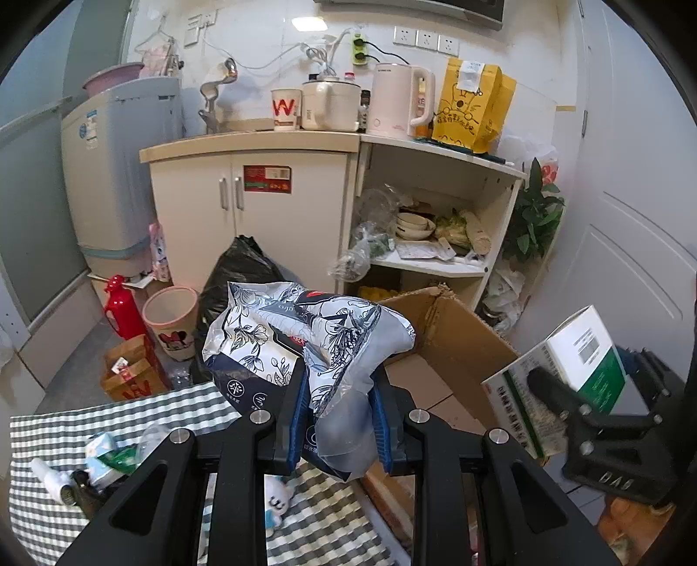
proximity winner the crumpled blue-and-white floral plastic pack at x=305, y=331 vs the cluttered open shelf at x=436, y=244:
the crumpled blue-and-white floral plastic pack
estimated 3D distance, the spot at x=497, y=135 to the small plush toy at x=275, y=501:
97 centimeters
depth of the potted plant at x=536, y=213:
70 centimeters
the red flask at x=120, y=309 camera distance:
77 centimeters
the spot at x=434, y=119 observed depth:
70 centimeters
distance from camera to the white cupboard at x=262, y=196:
71 centimeters
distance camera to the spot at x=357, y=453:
9 centimeters
